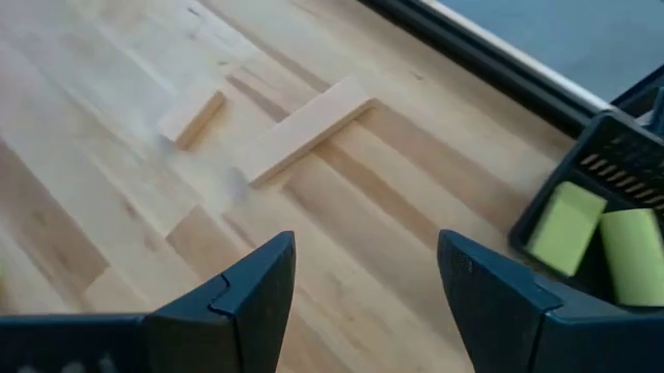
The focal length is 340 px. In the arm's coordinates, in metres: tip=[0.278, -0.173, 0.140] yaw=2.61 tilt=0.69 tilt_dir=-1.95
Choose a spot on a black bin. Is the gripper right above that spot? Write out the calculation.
Black bin: pixel (623, 145)
Where the gripper would land: (377, 274)
Offset right in the picture ≈ 0.163 m
Offset up in the picture ≈ 0.076 m
Picture right, in the arm's axes = (cos(yaw), sin(yaw)) = (cos(2.61), sin(2.61)) = (-0.862, 0.507)
Picture up, in the arm's axes = (-sin(yaw), cos(yaw)) = (-0.507, -0.862)
Move = offset right · picture right + offset up · picture up = 0.163 · (-0.862, 0.507) + 0.076 · (-0.507, -0.862) = (-0.179, 0.017) m
Target = tip + move = (0.278, -0.173) + (-0.179, 0.017) = (0.099, -0.156) m
Length of the move = √((-0.179)² + 0.017²) = 0.180 m
Lined up (within 0.02 m)? 0.180 ≥ 0.02, so no
